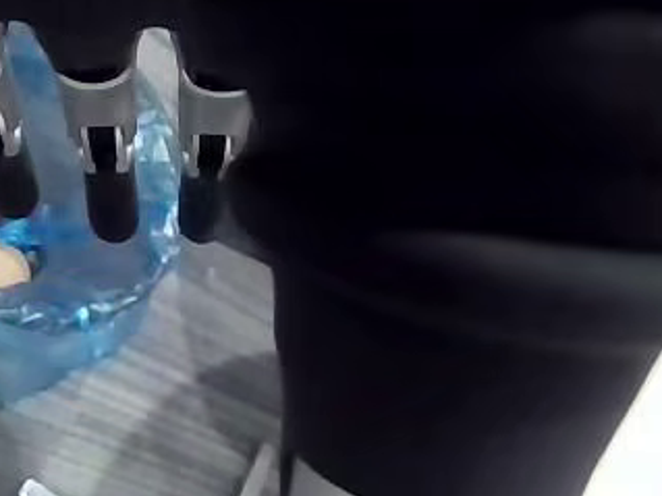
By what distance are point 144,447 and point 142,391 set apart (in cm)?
6.0

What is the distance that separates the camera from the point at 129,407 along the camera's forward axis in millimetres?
626

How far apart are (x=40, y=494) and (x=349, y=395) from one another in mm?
600

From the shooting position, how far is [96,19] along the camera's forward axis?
73mm

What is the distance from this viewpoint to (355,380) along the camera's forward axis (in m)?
0.06

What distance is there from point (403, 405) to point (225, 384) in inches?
26.94

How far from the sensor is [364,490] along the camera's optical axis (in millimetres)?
66

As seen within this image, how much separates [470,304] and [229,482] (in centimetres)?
70.2

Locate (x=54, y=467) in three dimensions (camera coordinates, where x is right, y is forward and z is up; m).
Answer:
(-0.272, 0.562, -0.216)

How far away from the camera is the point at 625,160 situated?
53 millimetres

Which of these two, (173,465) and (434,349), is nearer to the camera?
(434,349)

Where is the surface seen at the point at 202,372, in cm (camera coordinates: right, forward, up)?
(-15.0, 69.9, -14.4)

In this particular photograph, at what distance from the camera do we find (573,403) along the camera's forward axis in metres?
0.06

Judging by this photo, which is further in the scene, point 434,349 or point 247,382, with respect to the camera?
point 247,382

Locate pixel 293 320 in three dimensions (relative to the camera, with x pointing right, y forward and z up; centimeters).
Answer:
(-0.4, 6.7, -0.8)

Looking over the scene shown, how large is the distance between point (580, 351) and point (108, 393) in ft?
2.06

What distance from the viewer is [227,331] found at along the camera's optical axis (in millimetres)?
737

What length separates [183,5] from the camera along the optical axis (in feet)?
0.21

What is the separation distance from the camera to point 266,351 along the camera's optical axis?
2.538 ft

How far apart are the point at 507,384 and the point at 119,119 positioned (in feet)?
0.36
